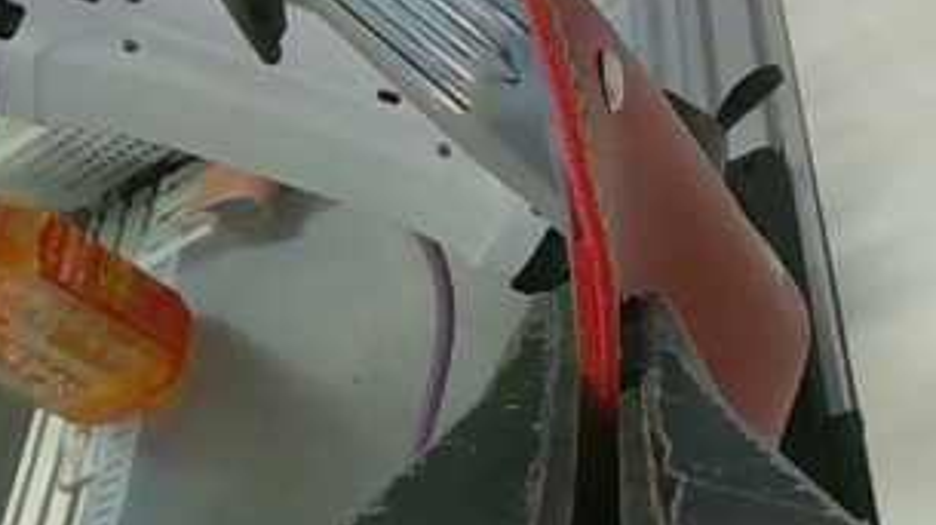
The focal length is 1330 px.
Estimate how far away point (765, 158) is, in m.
0.62
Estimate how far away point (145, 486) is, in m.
0.78
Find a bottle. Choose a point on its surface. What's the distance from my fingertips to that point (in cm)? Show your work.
Where the fingertips would meet: at (602, 316), depth ≈ 15.0 cm
Bottle: at (32, 302), depth ≈ 74.1 cm
Forward = object depth - fingertip depth = 74.1 - 15.0 = 59.1 cm
Right of the fingertips ≈ -32.6 cm
Down from the fingertips ≈ 5.9 cm
Distance = sqrt(forward^2 + right^2 + down^2) = sqrt(59.1^2 + (-32.6)^2 + 5.9^2) = 67.8 cm
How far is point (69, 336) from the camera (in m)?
0.76
